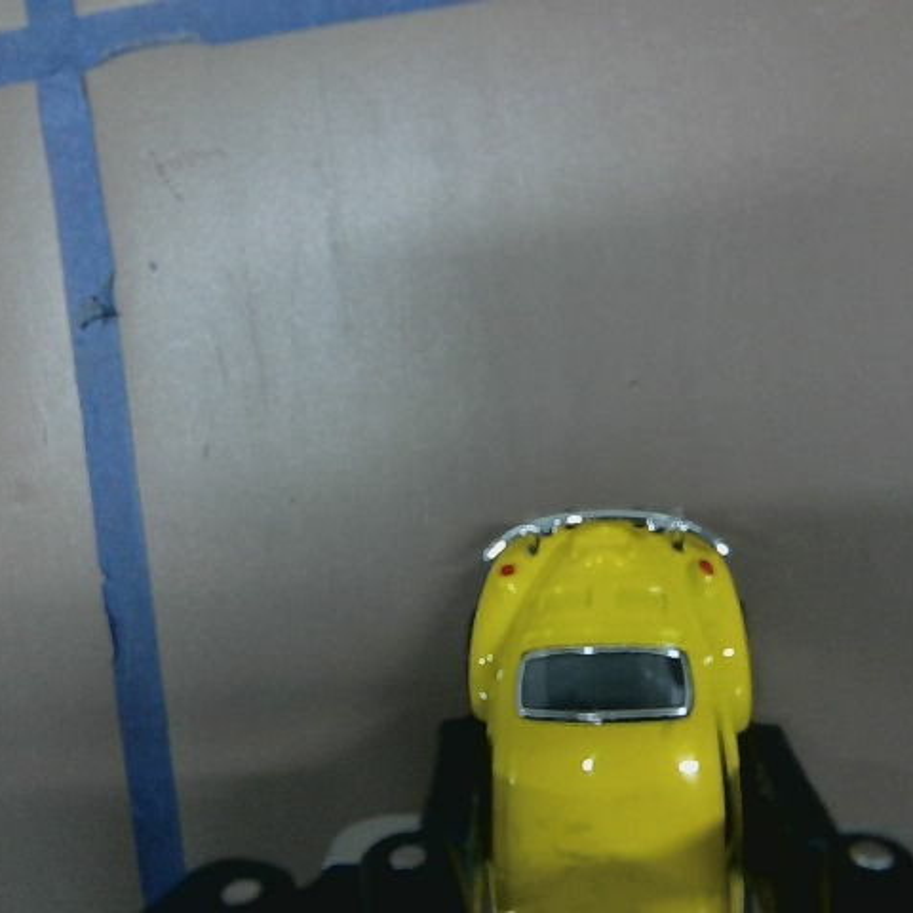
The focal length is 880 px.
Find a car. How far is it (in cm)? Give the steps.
Pixel: (607, 666)
Endpoints: (472, 711), (750, 711)
Span in the image = 750 − 472 = 278 px
Real span ≈ 4.6 cm
Depth = focal length × real span / span in the image = 880 × 4.6 / 278 = 14.6 cm
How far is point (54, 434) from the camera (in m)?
0.174
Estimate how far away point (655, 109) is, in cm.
15.4
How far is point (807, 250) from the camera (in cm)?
15.3
